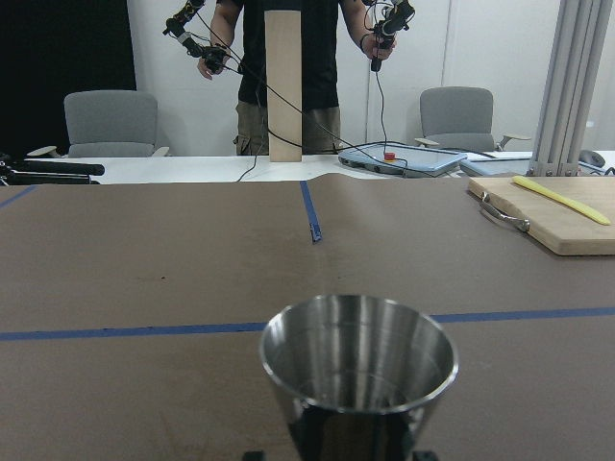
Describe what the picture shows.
A shiny metal cup stands close to the camera on a brown table marked with blue tape, with a wooden board to the right and a person holding wired devices behind the table.
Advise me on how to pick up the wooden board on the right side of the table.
Grip it by the metal handle at its end, after taking off the yellow item lying on top.
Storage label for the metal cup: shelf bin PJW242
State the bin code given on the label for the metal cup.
Bin PJW242
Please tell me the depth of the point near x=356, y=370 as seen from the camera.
~13.8 cm
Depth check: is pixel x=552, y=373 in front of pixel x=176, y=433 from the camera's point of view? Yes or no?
no
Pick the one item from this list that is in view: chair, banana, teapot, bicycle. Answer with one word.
Chair
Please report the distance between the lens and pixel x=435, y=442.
~22.8 cm
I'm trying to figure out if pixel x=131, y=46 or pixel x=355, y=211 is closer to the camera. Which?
pixel x=355, y=211
